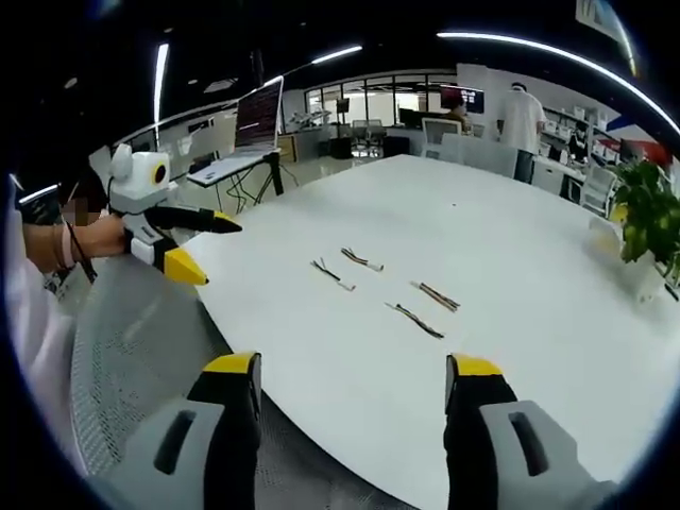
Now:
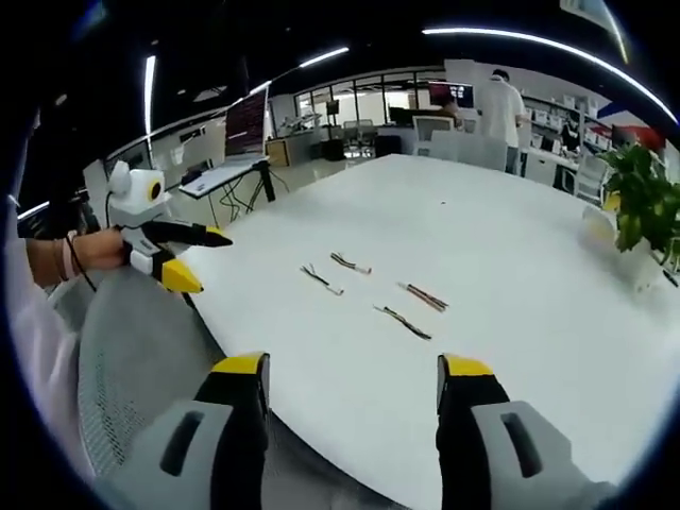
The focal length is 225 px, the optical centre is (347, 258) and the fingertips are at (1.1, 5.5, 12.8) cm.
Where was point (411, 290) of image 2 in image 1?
[424, 289]
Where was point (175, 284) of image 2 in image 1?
[179, 274]
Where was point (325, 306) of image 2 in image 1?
[335, 301]
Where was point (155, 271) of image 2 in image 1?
[157, 261]
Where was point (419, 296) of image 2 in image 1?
[431, 296]
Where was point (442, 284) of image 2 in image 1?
[453, 284]
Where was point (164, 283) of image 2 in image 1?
[166, 273]
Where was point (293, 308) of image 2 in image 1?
[302, 302]
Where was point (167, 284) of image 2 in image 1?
[169, 274]
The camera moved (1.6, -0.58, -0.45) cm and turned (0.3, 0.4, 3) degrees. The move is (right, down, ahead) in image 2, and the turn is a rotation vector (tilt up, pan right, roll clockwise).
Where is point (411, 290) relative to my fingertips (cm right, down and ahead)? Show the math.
Match in image 1: (424, 289)
Lens distortion: too large to triangulate
Estimated depth ≈ 32.0 cm
Right of the camera ≈ 9.5 cm
Down from the camera ≈ 4.8 cm
From the fingertips = (right, down, depth) - fingertips = (9.5, 4.8, 32.0) - (1.1, 5.5, 12.8) = (8.4, -0.7, 19.2) cm
If I closed now, would that point be between the fingertips? no
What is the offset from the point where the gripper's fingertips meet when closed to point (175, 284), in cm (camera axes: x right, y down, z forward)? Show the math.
Match in image 1: (179, 274)
Lens distortion: too large to triangulate
Estimated depth ≈ 18.2 cm
Right of the camera ≈ -17.7 cm
Down from the camera ≈ 2.7 cm
From the fingertips = (right, down, depth) - fingertips = (-17.7, 2.7, 18.2) - (1.1, 5.5, 12.8) = (-18.8, -2.8, 5.4) cm
If I closed now, would that point be between the fingertips? no
